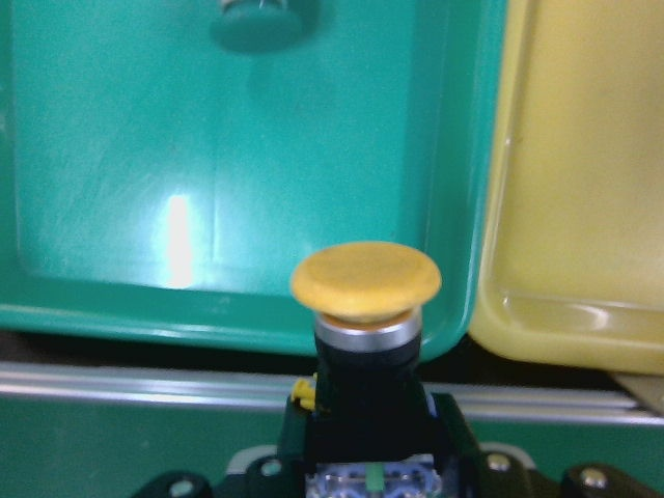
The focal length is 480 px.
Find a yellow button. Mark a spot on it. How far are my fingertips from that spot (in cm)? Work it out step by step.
Where the fingertips would meet: pixel (369, 422), depth ≈ 16.0 cm
Yellow button: pixel (358, 282), depth ≈ 13.1 cm
Forward = object depth - fingertip depth = 13.1 - 16.0 = -2.9 cm
Right of the fingertips ≈ -0.5 cm
Down from the fingertips ≈ -4.8 cm
Straight-line distance = √(forward² + right² + down²) = √((-2.9)² + (-0.5)² + (-4.8)²) = 5.6 cm
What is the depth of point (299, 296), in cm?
13.7
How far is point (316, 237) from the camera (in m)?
0.263
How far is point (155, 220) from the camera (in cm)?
26.8
